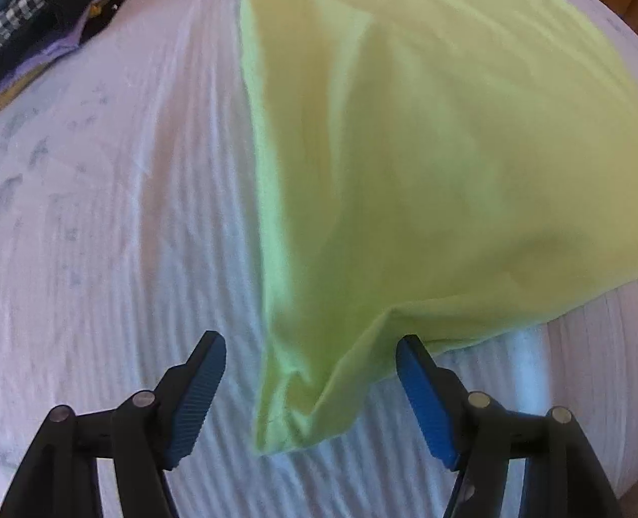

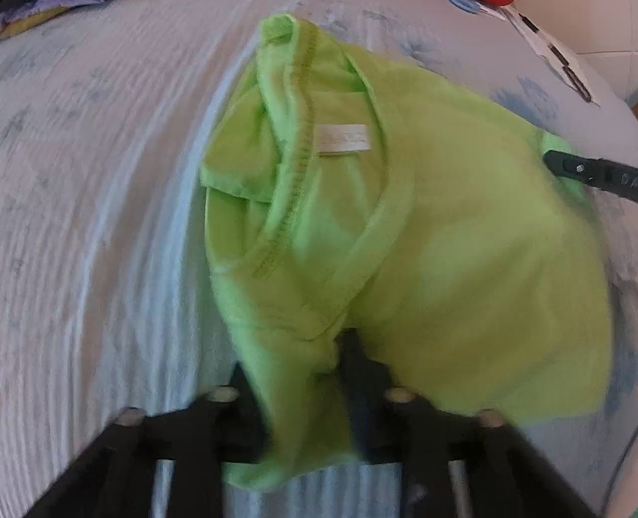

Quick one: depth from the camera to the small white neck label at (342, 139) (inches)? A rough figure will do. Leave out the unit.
5
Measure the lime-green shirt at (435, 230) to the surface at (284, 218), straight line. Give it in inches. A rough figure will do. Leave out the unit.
3
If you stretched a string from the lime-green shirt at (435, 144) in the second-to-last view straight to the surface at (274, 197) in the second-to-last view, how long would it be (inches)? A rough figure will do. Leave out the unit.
4
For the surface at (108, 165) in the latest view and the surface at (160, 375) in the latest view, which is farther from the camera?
surface at (108, 165) in the latest view
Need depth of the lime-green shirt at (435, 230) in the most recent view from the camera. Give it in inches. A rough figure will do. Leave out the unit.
6
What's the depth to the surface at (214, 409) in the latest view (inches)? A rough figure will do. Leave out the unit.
3
